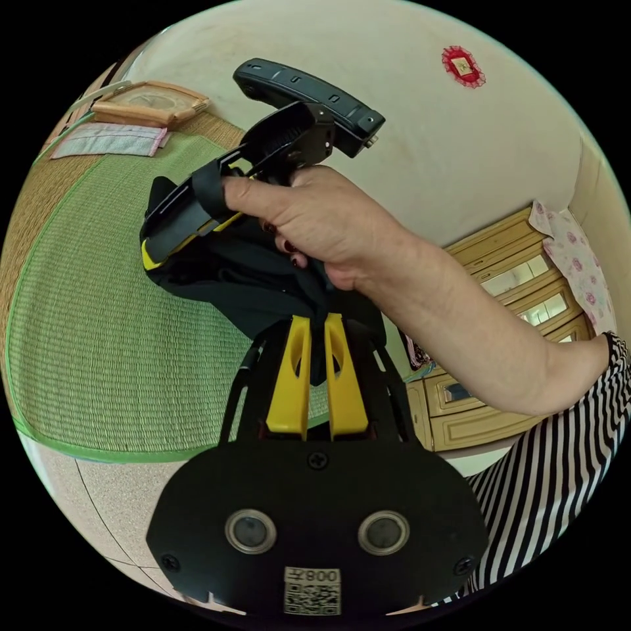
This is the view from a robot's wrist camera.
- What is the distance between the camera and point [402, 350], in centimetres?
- 83.4 centimetres.
